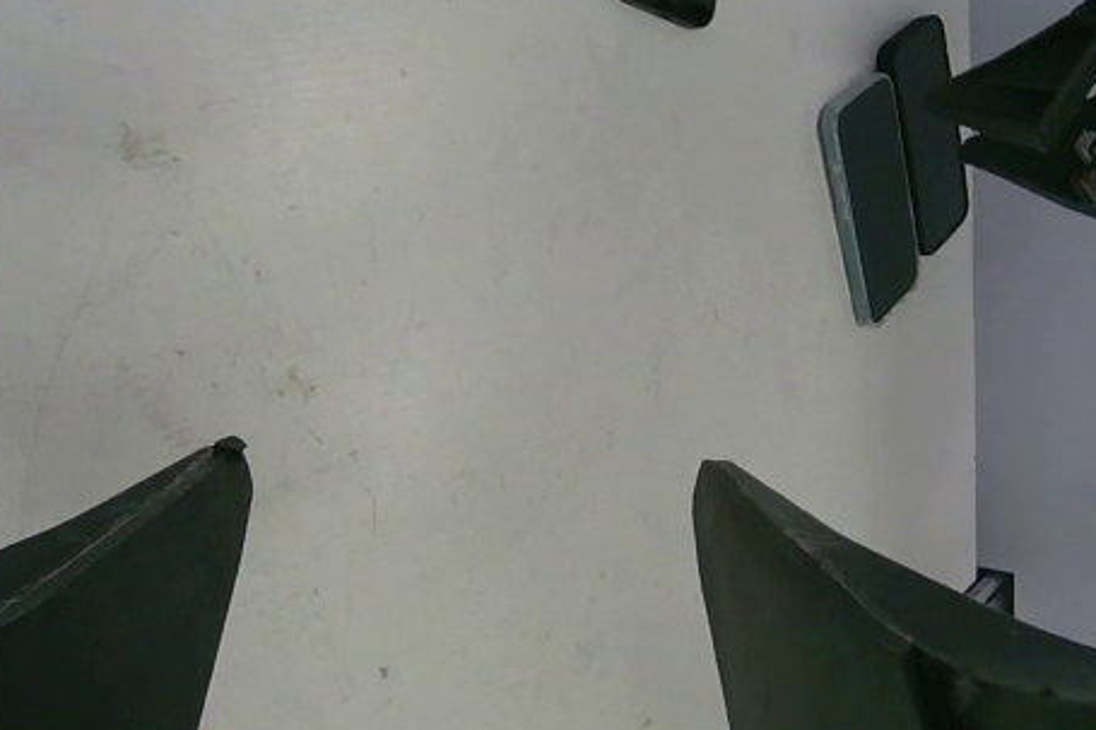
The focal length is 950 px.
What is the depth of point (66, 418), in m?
0.294
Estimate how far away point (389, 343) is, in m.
0.372
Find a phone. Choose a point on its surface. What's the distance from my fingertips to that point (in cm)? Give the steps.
Where the fingertips would meet: pixel (466, 476), depth ≈ 14.9 cm
Phone: pixel (858, 121), depth ≈ 56.7 cm
Forward = object depth − fingertip depth = 56.7 − 14.9 = 41.8 cm
Right of the fingertips ≈ 22.2 cm
Down from the fingertips ≈ -16.5 cm
Distance = √(forward² + right² + down²) = √(41.8² + 22.2² + (-16.5)²) = 50.1 cm
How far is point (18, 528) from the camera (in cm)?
28.8
